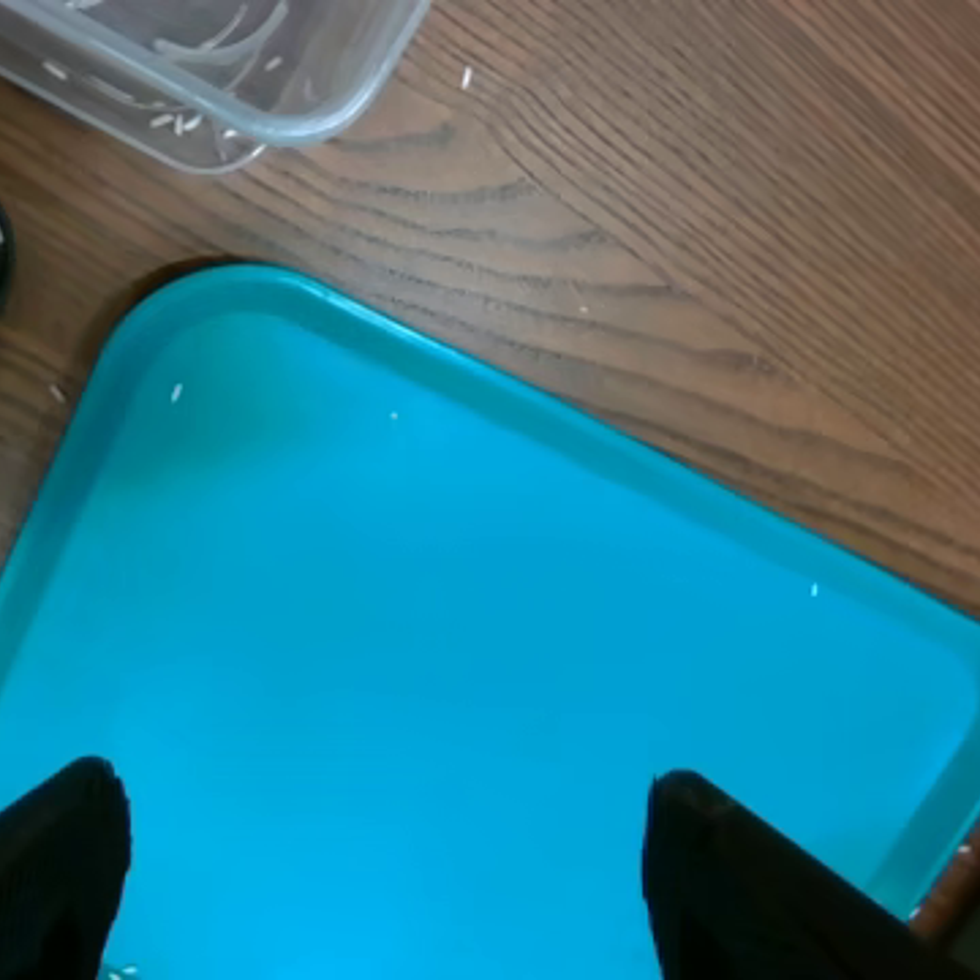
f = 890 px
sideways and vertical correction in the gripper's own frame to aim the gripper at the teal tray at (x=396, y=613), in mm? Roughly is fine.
3 millimeters right, 103 millimeters down

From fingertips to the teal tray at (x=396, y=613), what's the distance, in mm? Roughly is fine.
about 216 millimeters

